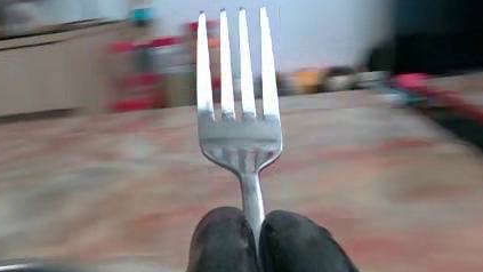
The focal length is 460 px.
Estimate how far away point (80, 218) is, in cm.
46.6
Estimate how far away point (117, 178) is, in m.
0.57
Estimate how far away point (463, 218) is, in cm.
38.1
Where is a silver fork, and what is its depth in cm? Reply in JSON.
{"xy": [242, 142], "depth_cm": 12.6}
